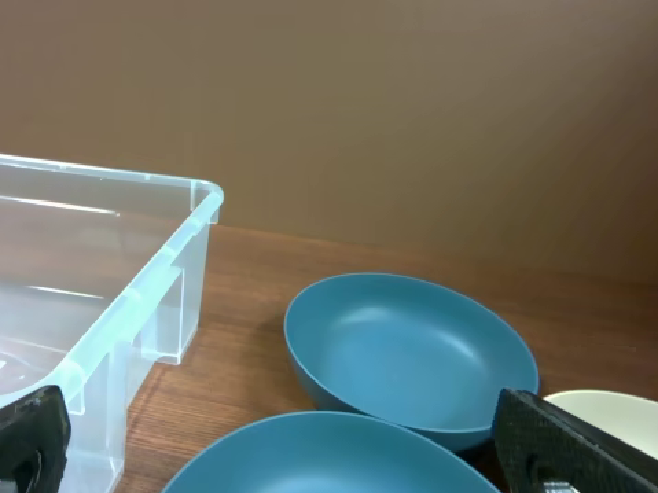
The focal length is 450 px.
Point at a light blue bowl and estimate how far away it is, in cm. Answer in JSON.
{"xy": [408, 357], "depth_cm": 41.2}
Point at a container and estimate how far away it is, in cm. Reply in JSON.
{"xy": [32, 256], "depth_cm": 43.6}
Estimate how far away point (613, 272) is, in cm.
60.7
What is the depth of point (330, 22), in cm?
51.7
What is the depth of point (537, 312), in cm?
50.7
